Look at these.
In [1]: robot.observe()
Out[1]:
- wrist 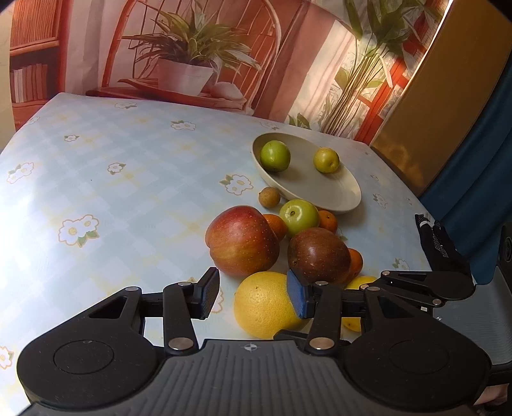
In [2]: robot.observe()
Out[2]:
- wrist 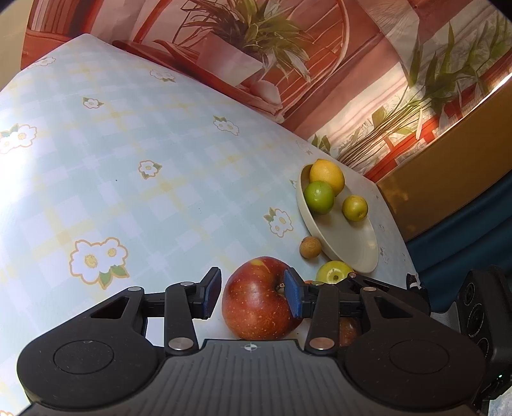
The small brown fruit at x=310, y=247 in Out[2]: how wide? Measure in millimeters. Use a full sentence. A gripper closing on the small brown fruit at x=310, y=247 in Out[2] needs an opening of about 27 millimeters.
